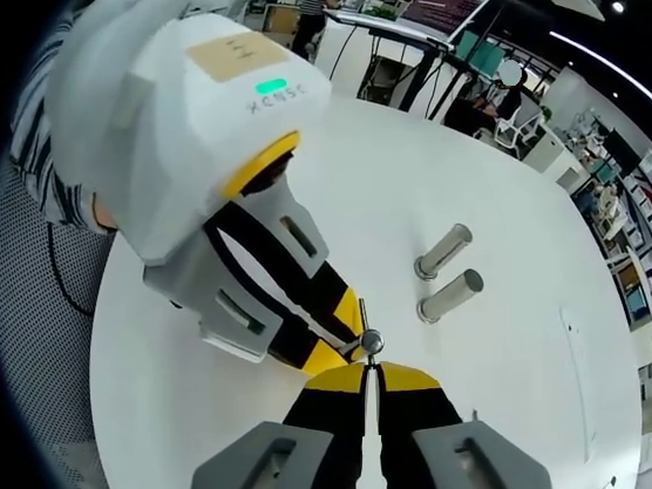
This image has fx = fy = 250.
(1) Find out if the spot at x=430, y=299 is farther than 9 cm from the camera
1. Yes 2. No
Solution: 1. Yes
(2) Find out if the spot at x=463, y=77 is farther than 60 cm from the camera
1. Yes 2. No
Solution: 1. Yes
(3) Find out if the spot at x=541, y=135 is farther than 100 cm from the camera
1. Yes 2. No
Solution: 1. Yes
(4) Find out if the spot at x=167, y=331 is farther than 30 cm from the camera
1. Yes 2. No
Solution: 2. No
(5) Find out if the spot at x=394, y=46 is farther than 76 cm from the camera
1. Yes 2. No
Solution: 1. Yes
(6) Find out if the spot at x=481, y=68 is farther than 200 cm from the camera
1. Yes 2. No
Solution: 2. No
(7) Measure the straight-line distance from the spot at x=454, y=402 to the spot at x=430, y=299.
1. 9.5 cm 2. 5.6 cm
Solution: 1. 9.5 cm
